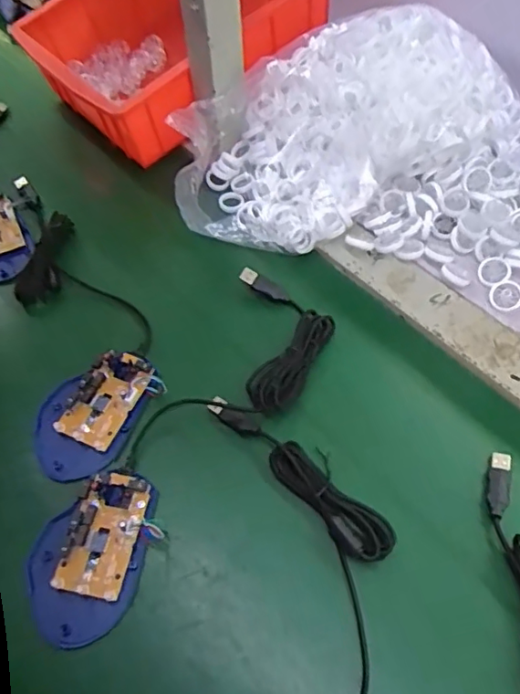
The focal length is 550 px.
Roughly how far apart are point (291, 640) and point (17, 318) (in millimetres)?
353

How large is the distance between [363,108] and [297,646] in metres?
0.475

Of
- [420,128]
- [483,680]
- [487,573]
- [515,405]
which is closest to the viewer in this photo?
[483,680]

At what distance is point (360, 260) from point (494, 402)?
0.173 metres

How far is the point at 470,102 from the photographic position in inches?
19.81

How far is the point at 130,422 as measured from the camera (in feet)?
1.390

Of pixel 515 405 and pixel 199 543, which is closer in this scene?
pixel 199 543

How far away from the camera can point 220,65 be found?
0.503m

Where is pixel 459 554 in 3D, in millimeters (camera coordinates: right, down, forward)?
(134, 140, 369)

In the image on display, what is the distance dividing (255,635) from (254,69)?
1.638ft

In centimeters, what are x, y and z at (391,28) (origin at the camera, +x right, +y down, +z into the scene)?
(12.8, -31.0, 53.4)

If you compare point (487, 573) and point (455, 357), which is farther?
point (455, 357)

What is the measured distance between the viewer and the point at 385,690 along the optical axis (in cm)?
32.6

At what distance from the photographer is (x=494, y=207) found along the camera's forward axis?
49.3cm

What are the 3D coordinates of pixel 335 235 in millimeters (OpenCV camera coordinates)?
(70, -105, 513)

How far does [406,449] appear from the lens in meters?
0.410

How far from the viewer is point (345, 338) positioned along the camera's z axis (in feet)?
1.529

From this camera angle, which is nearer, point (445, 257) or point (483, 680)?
point (483, 680)

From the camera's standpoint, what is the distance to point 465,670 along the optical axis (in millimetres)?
331

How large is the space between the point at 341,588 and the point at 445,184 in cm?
37.6

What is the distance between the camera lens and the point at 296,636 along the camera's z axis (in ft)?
1.131

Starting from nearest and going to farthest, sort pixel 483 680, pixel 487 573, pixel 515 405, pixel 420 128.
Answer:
pixel 483 680, pixel 487 573, pixel 515 405, pixel 420 128

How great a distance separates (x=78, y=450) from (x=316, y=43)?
1.476ft
